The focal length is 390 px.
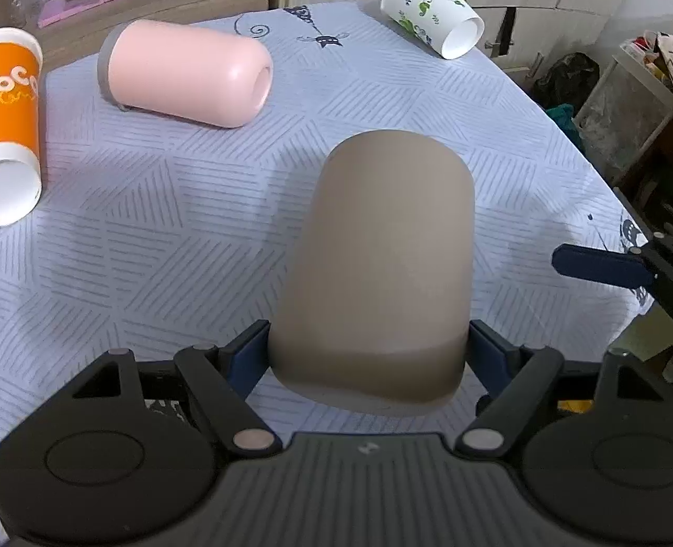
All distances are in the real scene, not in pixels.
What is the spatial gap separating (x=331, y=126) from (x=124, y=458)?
24.2 centimetres

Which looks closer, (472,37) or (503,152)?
(503,152)

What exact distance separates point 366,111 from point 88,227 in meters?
0.20

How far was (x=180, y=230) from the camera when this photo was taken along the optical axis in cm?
20.7

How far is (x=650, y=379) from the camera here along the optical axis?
66 millimetres

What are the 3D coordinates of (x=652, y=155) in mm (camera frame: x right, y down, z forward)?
(799, -280, 716)

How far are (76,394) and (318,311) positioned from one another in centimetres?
7.3

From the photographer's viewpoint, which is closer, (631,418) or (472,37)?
(631,418)

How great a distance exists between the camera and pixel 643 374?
6.9cm

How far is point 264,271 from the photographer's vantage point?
20.3 cm

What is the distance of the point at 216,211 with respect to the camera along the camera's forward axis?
0.21m

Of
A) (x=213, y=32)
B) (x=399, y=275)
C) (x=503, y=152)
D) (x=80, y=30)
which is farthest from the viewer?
(x=80, y=30)

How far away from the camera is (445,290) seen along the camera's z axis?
0.397 ft

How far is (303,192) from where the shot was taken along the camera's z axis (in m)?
0.23

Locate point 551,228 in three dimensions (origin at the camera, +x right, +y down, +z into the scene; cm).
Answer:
(14.7, -2.8, 23.9)

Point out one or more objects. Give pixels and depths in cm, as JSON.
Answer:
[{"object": "white leaf-print paper cup", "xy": [432, 12], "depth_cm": 27.9}, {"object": "patterned blue tablecloth", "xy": [152, 237], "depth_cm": 20.3}, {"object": "taupe cup", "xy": [382, 258], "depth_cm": 12.1}]

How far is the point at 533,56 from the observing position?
90.9 cm

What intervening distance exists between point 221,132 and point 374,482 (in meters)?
0.24
